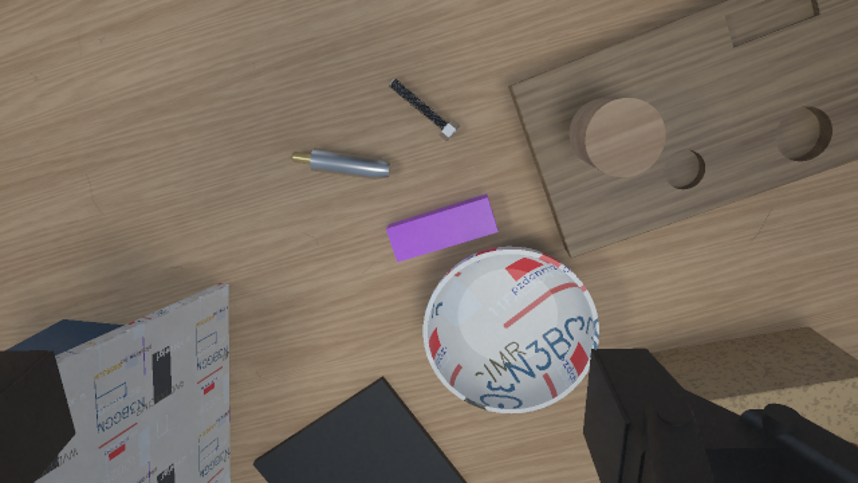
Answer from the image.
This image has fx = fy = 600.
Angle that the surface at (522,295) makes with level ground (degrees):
0
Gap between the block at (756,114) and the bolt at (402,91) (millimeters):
29
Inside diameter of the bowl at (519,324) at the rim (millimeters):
82
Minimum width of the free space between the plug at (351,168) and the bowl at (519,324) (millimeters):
57
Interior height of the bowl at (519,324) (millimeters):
25
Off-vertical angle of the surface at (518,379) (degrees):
45
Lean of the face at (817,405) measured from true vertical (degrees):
90
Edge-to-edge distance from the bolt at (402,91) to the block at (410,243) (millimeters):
32
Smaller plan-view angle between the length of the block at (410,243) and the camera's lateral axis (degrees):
18
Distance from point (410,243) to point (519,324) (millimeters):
74
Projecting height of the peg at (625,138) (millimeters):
42
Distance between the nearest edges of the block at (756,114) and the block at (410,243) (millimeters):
28
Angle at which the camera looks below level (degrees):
76
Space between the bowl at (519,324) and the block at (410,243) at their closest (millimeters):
8
